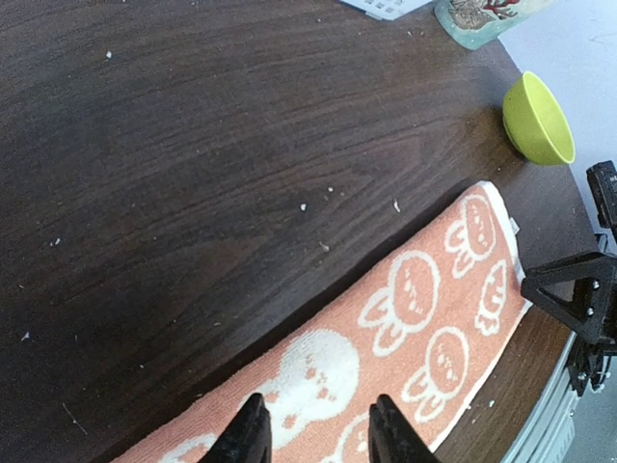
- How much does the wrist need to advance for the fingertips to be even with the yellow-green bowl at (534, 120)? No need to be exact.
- Roughly 22 centimeters.
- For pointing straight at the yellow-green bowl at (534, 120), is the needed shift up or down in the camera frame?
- Up.
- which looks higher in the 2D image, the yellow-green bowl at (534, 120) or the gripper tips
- The yellow-green bowl at (534, 120).
